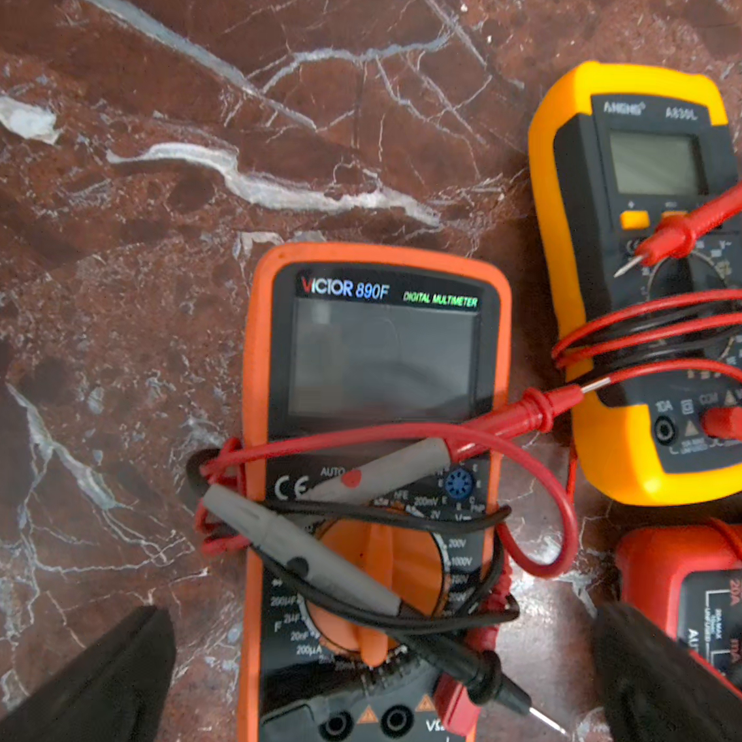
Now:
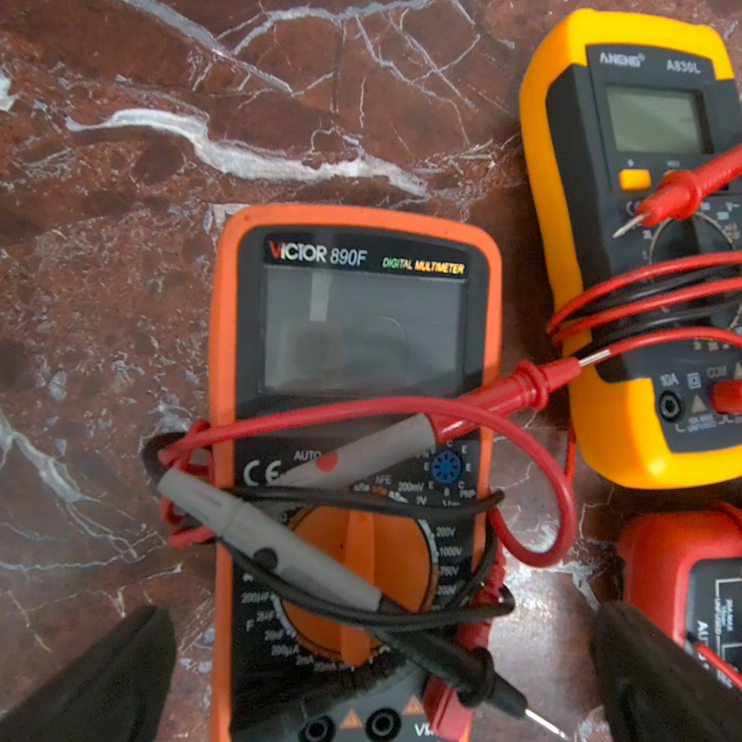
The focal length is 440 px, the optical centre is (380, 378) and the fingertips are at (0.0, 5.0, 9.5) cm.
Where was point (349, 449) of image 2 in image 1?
[371, 467]
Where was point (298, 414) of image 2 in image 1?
[326, 436]
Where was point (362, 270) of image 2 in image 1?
[385, 303]
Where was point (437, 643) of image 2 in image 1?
[450, 645]
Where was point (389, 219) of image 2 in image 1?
[410, 257]
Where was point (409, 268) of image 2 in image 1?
[427, 301]
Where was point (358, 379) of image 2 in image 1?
[378, 402]
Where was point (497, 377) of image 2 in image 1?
[506, 402]
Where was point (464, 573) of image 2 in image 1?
[473, 581]
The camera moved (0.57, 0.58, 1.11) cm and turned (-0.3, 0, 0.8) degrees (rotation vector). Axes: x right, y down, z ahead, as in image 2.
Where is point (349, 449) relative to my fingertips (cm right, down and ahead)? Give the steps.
Same point in image 1: (371, 467)
Lens distortion: small
Corrected for the turn = (371, 467) rotated by (0.3, 0, -0.8) degrees = (372, 465)
Parallax in x = 372 - 349 = 23 px
Pixels from centre = 372 - 380 = -8 px
Depth = (focal length * move right - pixels from centre * move ahead) / parallax = (440 * 0.57 - (-8) * 1.11) / 23 = (250.8 - (-8.88)) / 23 = 259.68 / 23 = 11.3 cm
Right of the camera = (x - centre x) * depth / focal length = (349 - 380) * 11.3 / 440 = -0.8 cm
Down from the camera = (y - centre y) * depth / focal length = (449 - 378) * 11.3 / 440 = 1.8 cm
Offset = (right, down, depth) - fingertips = (-0.8, 1.8, 11.3) - (0.0, 5.0, 9.5) = (-0.8, -3.2, 1.8) cm
If I closed now, would that point be between the fingertips? no
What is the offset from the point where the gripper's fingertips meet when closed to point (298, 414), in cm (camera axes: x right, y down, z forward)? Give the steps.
Same point in image 1: (326, 436)
Lens distortion: small
Corrected for the turn = (326, 436) rotated by (0.3, 0, -0.8) degrees = (327, 434)
Parallax in x = 327 - 298 = 29 px
Pixels from centre = 327 - 380 = -53 px
Depth = (focal length * move right - pixels from centre * move ahead) / parallax = (440 * 0.57 - (-53) * 1.11) / 29 = (250.8 - (-58.83)) / 29 = 309.63 / 29 = 10.7 cm
Right of the camera = (x - centre x) * depth / focal length = (298 - 380) * 10.7 / 440 = -2.0 cm
Down from the camera = (y - centre y) * depth / focal length = (414 - 378) * 10.7 / 440 = 0.9 cm
Offset = (right, down, depth) - fingertips = (-2.0, 0.9, 10.7) - (0.0, 5.0, 9.5) = (-2.0, -4.1, 1.2) cm
If I closed now, would that point be between the fingertips? no
